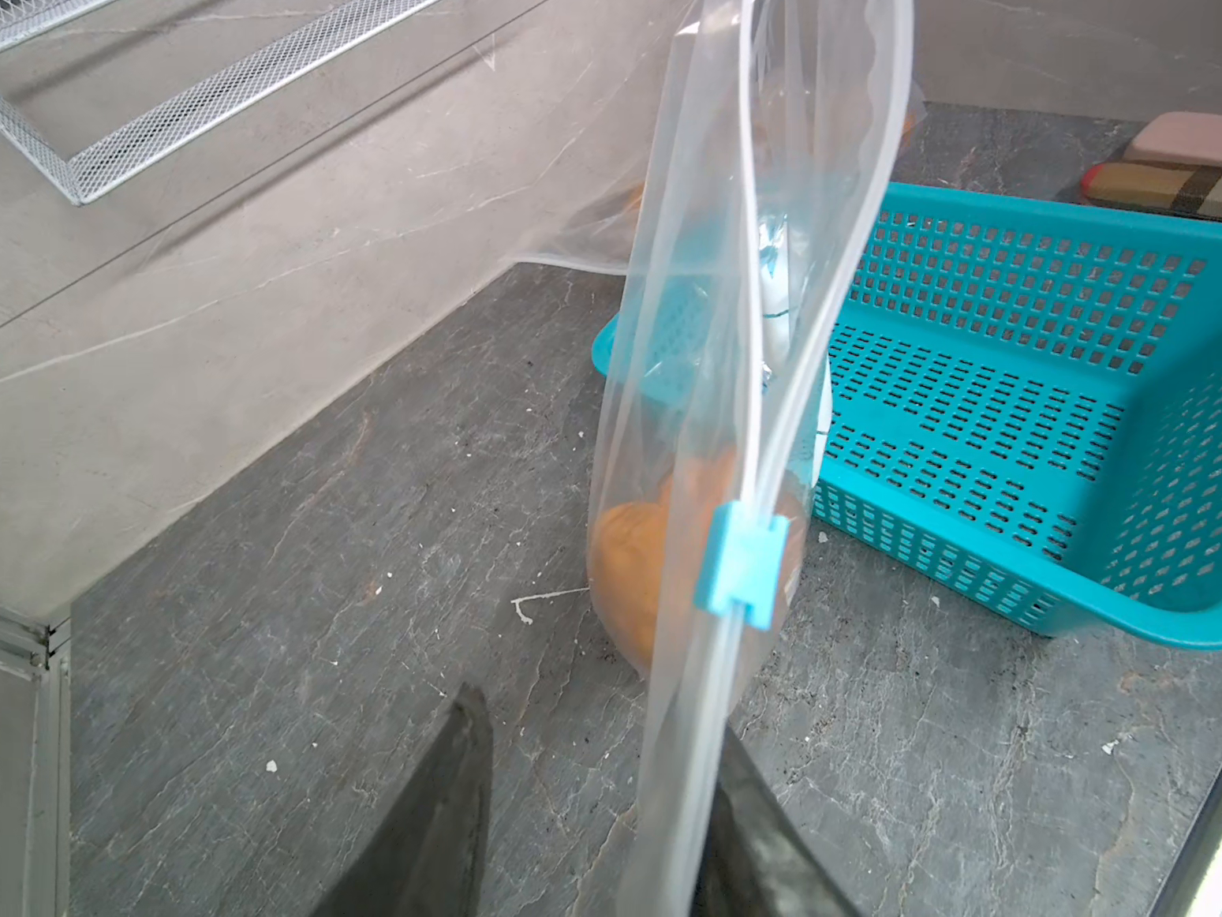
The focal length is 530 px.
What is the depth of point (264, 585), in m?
0.49
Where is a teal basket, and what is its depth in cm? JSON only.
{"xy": [1084, 366], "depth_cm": 38.0}
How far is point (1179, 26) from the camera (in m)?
0.53
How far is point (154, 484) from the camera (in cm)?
57.8
